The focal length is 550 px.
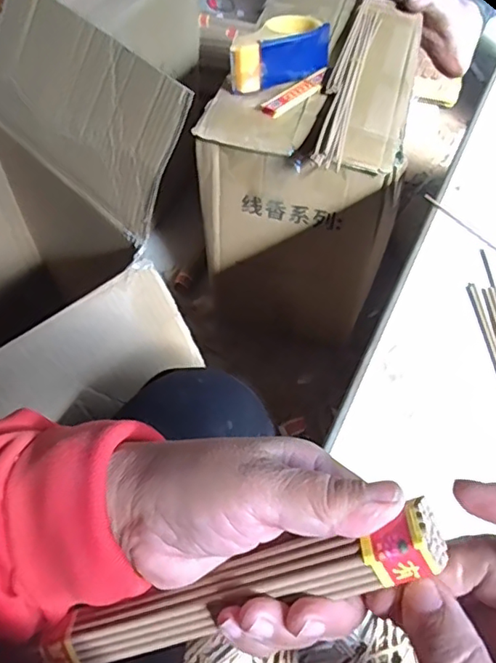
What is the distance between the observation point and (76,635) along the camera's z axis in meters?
0.243

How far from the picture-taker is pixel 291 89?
0.740 meters

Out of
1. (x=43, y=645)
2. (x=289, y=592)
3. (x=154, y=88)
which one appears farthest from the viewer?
(x=154, y=88)

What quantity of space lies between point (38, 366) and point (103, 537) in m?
0.327

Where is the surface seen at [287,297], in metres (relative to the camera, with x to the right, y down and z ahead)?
(0.066, -0.056, 0.920)

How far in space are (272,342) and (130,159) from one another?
0.488 m

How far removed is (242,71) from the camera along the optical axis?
28.68 inches

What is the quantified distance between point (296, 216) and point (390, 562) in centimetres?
65.2

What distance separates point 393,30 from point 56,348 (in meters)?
0.707

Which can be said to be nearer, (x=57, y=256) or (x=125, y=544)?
(x=125, y=544)

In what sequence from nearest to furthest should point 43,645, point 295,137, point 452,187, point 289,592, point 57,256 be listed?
point 289,592 → point 43,645 → point 452,187 → point 295,137 → point 57,256

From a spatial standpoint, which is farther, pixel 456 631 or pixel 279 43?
pixel 279 43

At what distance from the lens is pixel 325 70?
768 millimetres

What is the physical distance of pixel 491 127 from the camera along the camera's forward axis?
2.244 feet

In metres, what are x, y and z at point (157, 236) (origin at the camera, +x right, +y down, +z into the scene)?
(-0.185, -0.195, 1.149)

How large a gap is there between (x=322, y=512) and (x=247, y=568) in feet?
0.147

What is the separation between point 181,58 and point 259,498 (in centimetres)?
96.0

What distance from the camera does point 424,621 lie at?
182mm

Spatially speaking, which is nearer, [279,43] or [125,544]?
[125,544]

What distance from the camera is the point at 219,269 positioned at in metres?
0.914

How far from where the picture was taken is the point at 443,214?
1.942 ft

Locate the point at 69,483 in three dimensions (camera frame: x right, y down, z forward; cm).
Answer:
(-7.0, 5.9, 21.6)

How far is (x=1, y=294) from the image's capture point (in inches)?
34.29
